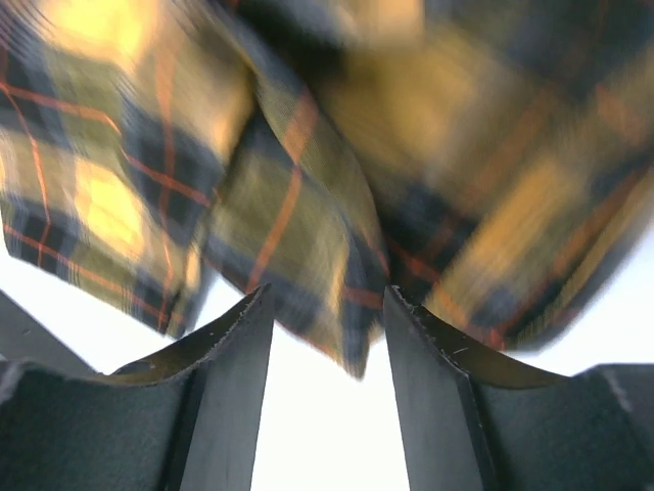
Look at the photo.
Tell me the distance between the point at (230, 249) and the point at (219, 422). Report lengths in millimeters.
129 millimeters.

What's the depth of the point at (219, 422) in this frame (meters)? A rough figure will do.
0.08 meters.

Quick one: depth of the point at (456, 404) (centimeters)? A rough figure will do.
7 centimeters.

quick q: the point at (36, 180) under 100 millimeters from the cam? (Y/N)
N.

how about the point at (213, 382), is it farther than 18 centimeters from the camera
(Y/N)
N.

